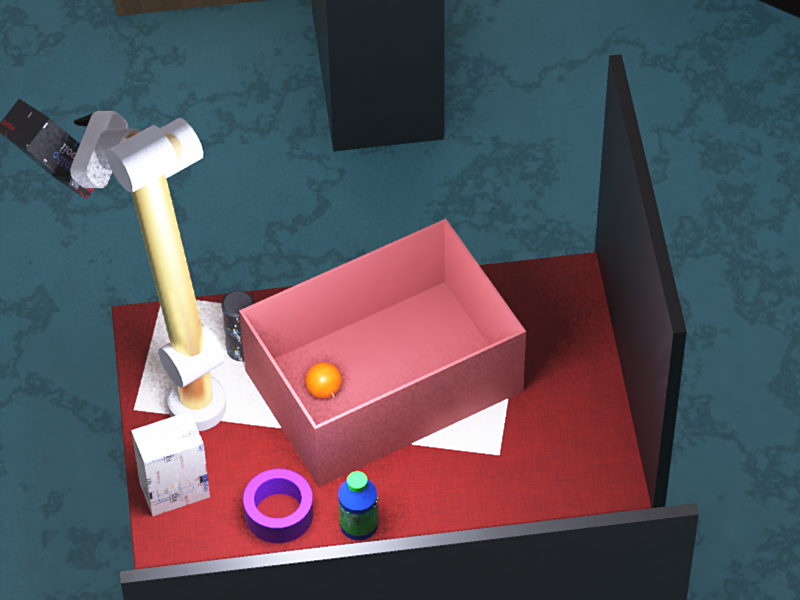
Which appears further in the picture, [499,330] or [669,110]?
[669,110]

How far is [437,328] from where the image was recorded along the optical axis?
15.455 ft

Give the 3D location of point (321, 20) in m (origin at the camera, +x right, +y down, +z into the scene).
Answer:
(-0.162, -0.577, 5.839)

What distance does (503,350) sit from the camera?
4.509 m

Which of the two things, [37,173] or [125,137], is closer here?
[125,137]

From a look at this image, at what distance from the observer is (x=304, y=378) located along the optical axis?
4.654 m

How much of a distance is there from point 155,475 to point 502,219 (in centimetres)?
161.7

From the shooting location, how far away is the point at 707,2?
6.201 m

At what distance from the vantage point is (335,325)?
4696 millimetres

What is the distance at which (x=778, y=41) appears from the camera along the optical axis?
241.43 inches

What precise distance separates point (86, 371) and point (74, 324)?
0.393 ft

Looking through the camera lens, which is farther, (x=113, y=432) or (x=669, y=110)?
(x=669, y=110)

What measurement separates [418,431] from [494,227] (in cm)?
134.1

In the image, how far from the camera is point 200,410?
4.581m

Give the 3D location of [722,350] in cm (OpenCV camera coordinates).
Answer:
(64.5, 10.1, 565.4)

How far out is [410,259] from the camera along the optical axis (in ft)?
15.300

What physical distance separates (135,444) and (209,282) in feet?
4.509
